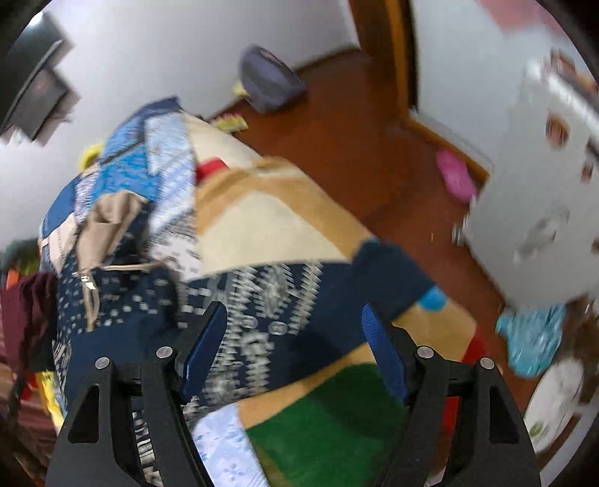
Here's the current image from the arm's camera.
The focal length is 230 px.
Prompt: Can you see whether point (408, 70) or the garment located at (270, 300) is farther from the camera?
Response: point (408, 70)

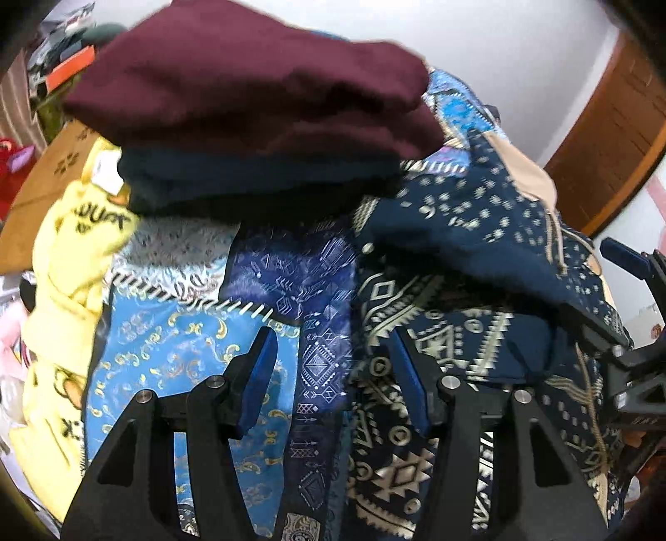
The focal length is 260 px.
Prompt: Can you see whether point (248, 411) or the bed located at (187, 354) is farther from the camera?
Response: bed located at (187, 354)

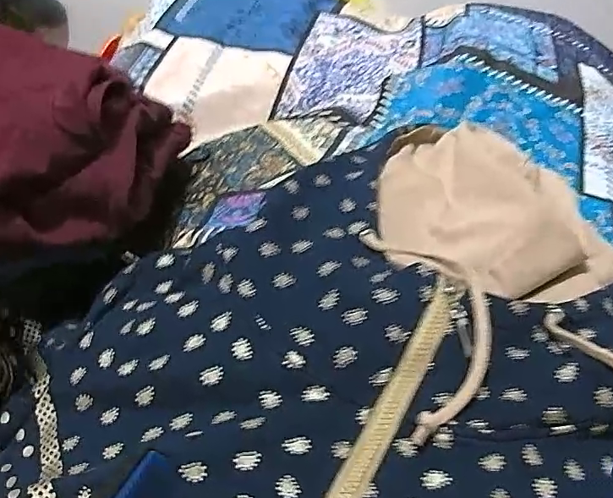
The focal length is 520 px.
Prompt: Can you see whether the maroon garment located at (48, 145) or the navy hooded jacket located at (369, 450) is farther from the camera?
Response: maroon garment

